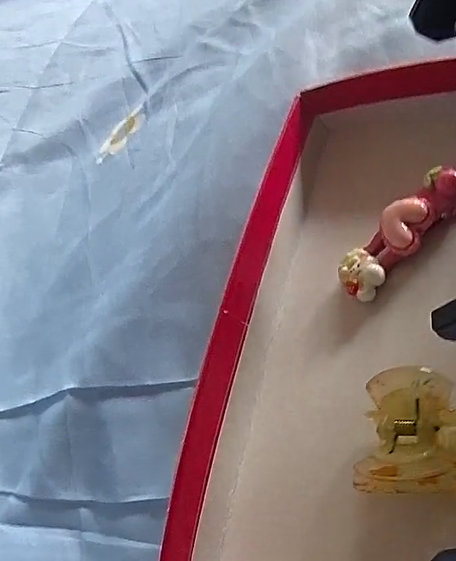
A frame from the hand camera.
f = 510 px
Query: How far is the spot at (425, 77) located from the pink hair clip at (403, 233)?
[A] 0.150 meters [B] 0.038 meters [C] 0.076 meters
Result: C
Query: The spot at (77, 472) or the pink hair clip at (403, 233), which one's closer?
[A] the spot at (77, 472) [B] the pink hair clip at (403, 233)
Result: B
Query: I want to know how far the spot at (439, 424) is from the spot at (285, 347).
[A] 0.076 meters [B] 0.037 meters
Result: A
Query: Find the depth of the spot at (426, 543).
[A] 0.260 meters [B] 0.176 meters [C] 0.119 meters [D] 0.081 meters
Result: C
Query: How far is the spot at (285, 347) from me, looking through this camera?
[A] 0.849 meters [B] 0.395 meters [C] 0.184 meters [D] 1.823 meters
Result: C
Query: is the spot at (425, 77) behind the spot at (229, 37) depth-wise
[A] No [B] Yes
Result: A
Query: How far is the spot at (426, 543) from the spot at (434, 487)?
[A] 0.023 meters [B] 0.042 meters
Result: A
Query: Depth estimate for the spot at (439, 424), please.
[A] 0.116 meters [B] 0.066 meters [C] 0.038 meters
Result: A
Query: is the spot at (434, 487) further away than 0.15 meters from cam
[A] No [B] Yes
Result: A
